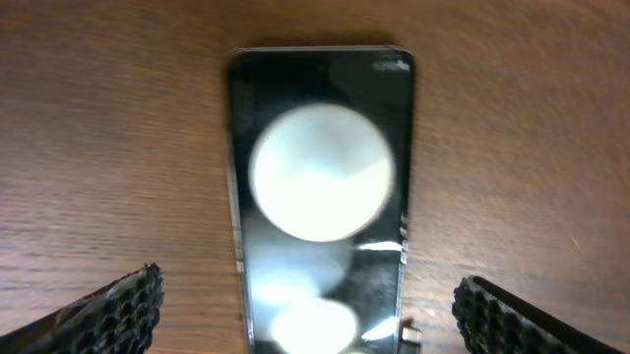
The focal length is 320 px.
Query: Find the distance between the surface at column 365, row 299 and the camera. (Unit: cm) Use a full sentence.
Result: The surface at column 365, row 299 lies at roughly 14.6 cm from the camera.
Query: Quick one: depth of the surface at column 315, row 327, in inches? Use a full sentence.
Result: From where the picture was taken, the surface at column 315, row 327 is about 5.9 in away.
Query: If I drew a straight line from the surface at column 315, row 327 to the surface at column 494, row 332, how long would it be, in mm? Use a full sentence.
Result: The distance of the surface at column 315, row 327 from the surface at column 494, row 332 is about 87 mm.
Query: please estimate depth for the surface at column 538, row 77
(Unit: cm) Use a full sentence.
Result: The surface at column 538, row 77 lies at roughly 13.1 cm from the camera.
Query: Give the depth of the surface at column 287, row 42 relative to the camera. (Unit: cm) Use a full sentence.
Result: The z-distance from the camera to the surface at column 287, row 42 is 11.9 cm.
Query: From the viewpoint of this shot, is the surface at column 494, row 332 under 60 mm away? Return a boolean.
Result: False
